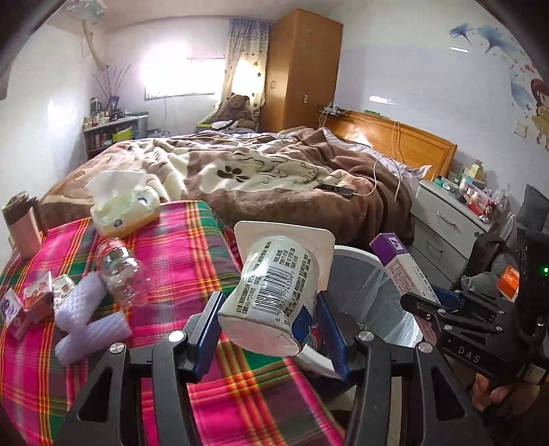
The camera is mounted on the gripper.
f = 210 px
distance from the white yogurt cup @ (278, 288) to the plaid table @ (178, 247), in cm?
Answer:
around 27.7 cm
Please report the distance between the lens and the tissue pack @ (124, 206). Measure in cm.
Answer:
around 31.6 cm
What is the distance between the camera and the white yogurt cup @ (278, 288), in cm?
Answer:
around 9.5 cm
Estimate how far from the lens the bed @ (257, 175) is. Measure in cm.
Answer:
around 81.3 cm
